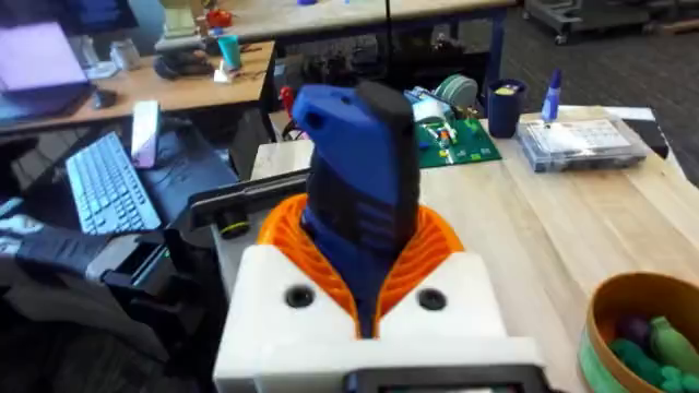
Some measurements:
is there a bucket here
Yes
Tell me the distance from the camera to point (318, 56). I need it in centimetres.
297
